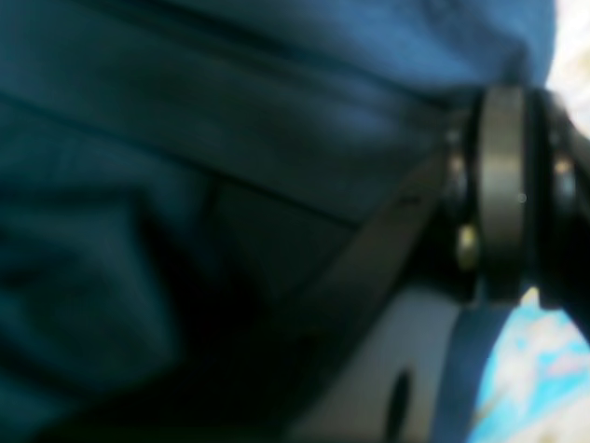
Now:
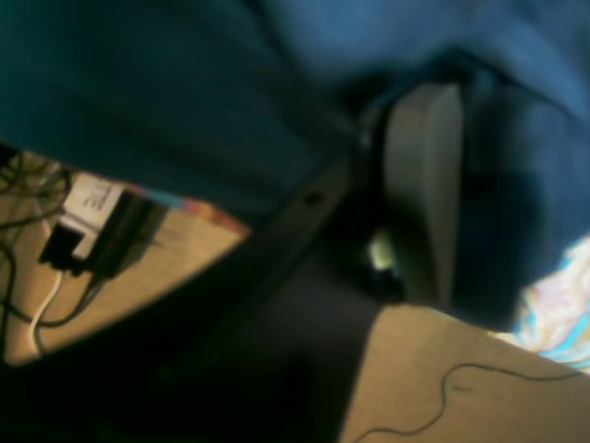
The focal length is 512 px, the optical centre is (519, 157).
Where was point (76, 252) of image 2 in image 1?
out of view
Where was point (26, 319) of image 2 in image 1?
out of view
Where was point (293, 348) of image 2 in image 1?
on the gripper
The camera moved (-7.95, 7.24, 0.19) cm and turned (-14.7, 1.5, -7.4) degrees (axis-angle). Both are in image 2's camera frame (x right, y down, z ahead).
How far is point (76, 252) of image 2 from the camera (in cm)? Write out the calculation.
Match in image 1: out of view, so can't triangulate
Estimated depth ≈ 75.0 cm
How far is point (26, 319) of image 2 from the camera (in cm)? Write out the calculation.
Match in image 1: out of view, so can't triangulate
Estimated depth ≈ 80.2 cm
